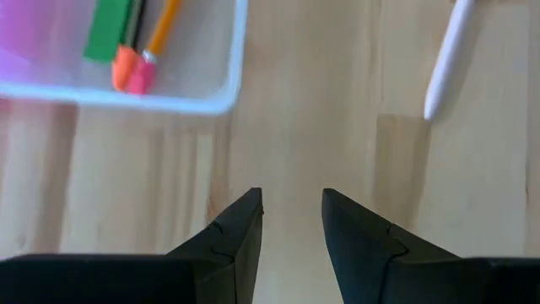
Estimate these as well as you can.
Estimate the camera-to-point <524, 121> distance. 15.3 cm
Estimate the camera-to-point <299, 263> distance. 15.6 cm
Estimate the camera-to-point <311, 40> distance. 16.3 cm
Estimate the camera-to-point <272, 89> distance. 16.3 cm
